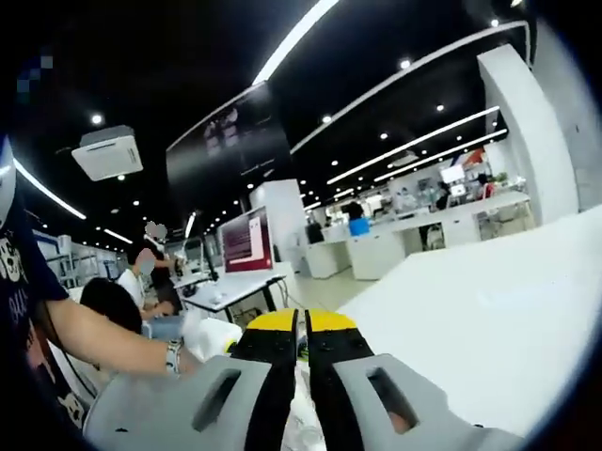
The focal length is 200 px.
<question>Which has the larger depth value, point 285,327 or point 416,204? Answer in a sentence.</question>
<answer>That would be point 416,204.</answer>
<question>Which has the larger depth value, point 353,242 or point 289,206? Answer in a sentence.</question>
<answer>That would be point 289,206.</answer>
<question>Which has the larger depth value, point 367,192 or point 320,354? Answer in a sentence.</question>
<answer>That would be point 367,192.</answer>
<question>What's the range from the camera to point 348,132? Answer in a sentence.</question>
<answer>It's roughly 3.66 m from the lens.</answer>
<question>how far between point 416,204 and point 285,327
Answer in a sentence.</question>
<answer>That's roughly 5.81 m.</answer>
